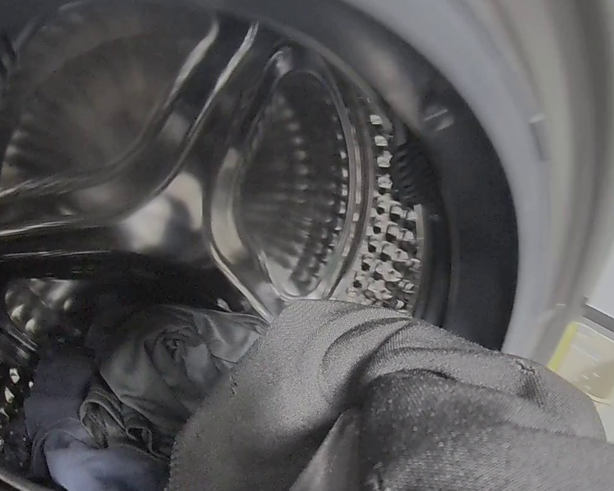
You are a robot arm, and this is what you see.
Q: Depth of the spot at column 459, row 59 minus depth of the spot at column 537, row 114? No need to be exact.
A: Approximately -3cm.
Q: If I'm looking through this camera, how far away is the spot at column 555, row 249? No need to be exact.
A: It's 14cm away.
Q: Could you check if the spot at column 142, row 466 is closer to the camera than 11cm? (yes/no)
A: No
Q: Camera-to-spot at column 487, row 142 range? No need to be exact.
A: Close to 9cm.
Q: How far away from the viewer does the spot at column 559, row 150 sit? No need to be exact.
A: Estimated at 11cm.
